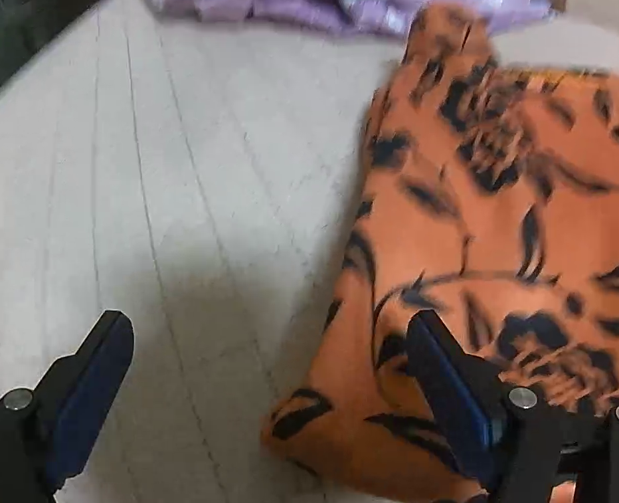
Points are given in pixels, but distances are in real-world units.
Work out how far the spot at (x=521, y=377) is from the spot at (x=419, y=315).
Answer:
roughly 6.5 cm
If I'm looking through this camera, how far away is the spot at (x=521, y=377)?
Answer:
roughly 13.7 cm
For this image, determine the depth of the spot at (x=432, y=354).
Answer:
roughly 9.9 cm
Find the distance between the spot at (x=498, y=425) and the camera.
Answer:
roughly 7.1 cm
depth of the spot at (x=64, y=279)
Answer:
roughly 19.9 cm
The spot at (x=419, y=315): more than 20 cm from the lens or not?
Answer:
no
